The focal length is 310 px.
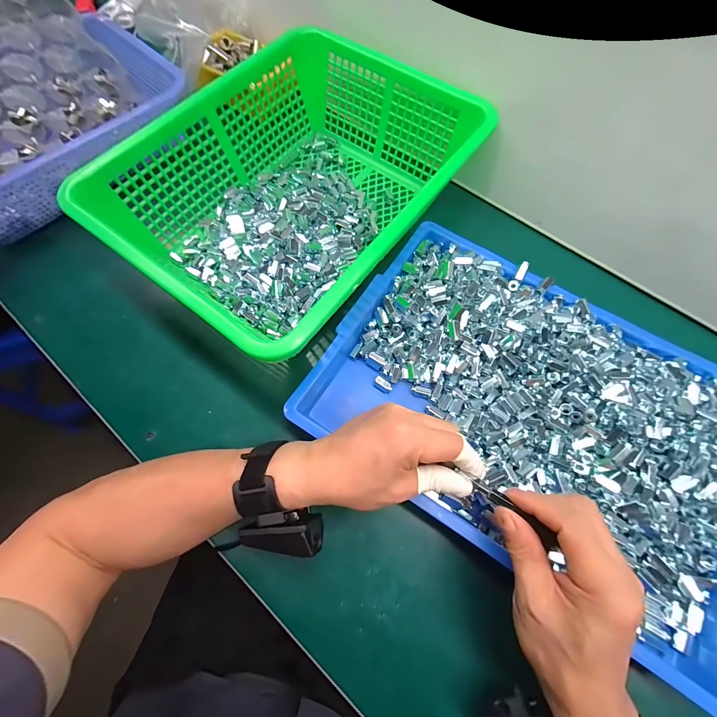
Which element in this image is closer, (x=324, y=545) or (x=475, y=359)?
(x=324, y=545)

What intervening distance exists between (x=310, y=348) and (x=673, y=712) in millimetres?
549

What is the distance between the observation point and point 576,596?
200mm

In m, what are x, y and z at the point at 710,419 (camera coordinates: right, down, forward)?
(0.348, 0.060, 0.310)

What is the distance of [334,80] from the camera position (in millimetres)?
439

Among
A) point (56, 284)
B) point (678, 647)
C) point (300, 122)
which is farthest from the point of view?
point (300, 122)

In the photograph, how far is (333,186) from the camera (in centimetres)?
45.7

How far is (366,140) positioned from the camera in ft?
1.547

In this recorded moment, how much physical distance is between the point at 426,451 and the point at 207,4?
2.425 ft

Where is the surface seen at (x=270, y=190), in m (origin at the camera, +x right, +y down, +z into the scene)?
(-0.125, -0.240, 0.447)

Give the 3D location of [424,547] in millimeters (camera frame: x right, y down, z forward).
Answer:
(64, 184, 305)

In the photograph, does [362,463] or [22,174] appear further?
[22,174]

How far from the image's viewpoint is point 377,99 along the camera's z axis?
426 mm

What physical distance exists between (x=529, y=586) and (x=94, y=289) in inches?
21.85

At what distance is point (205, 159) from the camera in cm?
39.8

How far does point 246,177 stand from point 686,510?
628 millimetres

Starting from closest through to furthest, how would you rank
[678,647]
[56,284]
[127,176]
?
[678,647], [127,176], [56,284]

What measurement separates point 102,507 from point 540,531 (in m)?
0.338

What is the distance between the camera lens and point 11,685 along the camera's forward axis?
183 millimetres

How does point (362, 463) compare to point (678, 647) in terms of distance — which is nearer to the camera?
point (362, 463)

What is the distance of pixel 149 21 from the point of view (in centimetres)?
46.3

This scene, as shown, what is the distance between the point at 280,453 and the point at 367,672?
0.204m

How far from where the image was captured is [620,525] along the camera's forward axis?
294 millimetres
